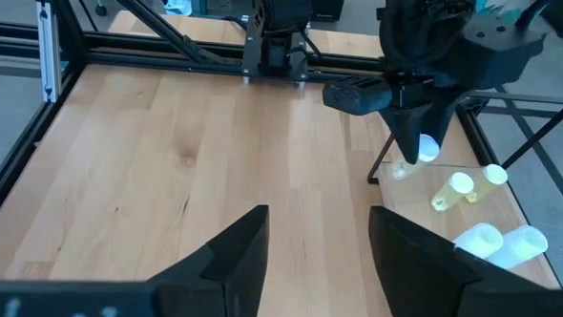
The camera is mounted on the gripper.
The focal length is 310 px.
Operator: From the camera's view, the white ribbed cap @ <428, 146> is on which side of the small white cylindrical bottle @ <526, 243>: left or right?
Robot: Left.
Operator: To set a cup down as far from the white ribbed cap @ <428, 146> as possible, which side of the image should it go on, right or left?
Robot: Left.
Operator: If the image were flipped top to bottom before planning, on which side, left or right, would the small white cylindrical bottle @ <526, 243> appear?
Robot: Right.
